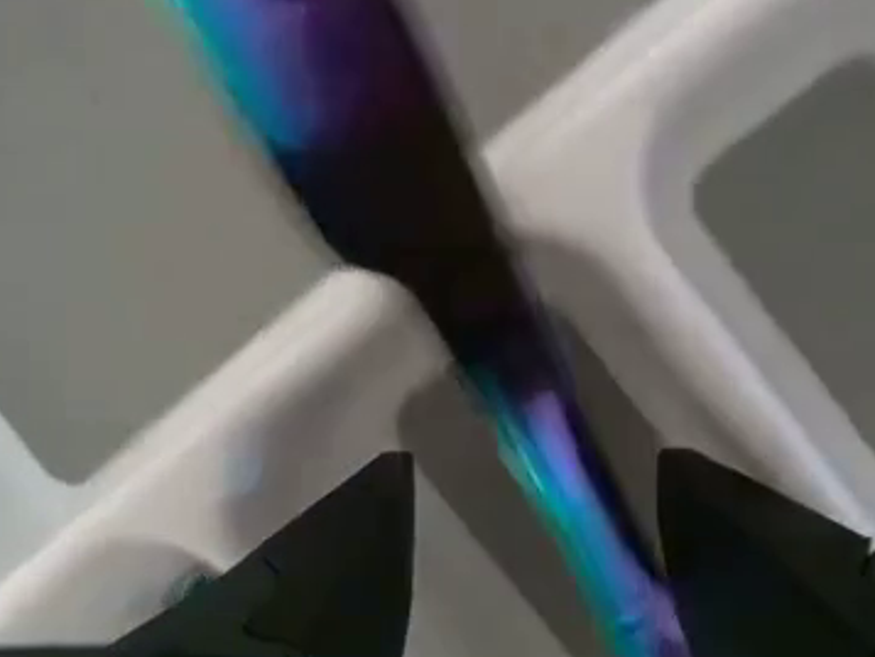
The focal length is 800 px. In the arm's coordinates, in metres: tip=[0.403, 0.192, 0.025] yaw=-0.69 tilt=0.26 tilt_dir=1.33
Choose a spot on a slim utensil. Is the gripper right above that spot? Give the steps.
Slim utensil: at (412, 182)
Spot straight below the gripper: (540, 477)
Error right in the image ≈ -0.018 m
Error up in the image ≈ 0.044 m
Image right, in the arm's axes = (cos(yaw), sin(yaw)) = (cos(-0.69), sin(-0.69)) = (0.771, -0.637)
Image up, in the arm's axes = (-sin(yaw), cos(yaw)) = (0.637, 0.771)
Move = error right * image right + error up * image up = -0.018 * (0.771, -0.637) + 0.044 * (0.637, 0.771) = (0.014, 0.045) m
Target = tip + move = (0.403, 0.192) + (0.014, 0.045) = (0.417, 0.237) m
Length of the move = sqrt(0.014^2 + 0.045^2) = 0.047 m
Lined up (within 0.02 m)? 0.047 >= 0.02, so no
